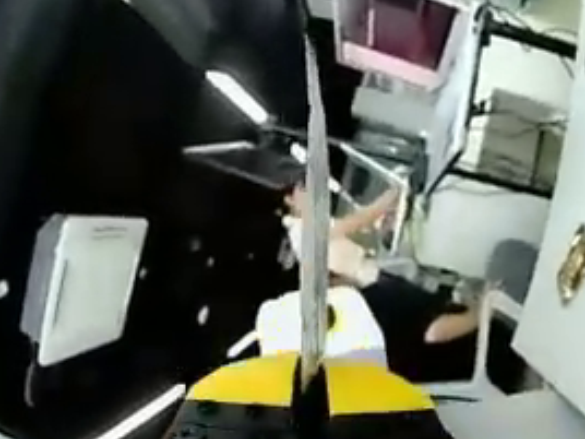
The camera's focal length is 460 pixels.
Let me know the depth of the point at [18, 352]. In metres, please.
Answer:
about 2.665 m
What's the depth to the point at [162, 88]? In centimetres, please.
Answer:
about 308.9 cm
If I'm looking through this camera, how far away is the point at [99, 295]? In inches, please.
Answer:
about 116.2 in
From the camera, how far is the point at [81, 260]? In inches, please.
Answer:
about 105.0 in
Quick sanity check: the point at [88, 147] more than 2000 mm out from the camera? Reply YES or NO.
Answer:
YES
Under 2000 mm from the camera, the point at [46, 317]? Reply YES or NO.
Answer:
NO
